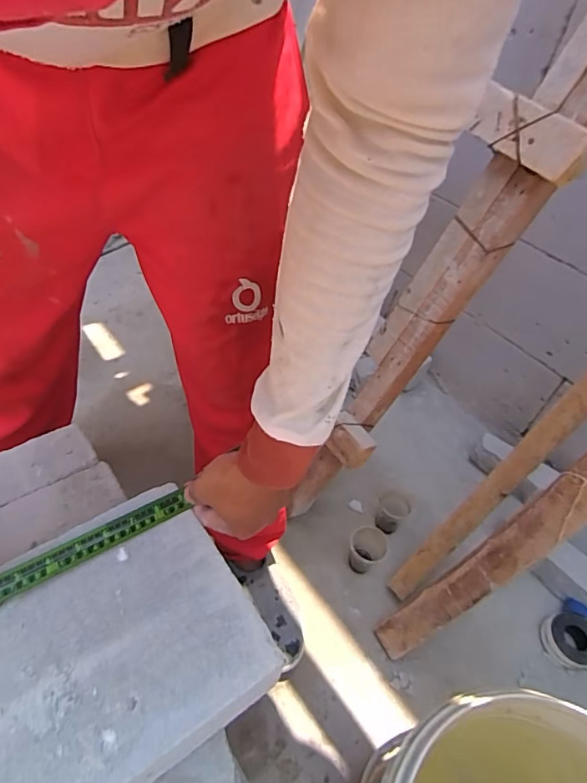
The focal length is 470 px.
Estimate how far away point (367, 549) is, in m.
0.862
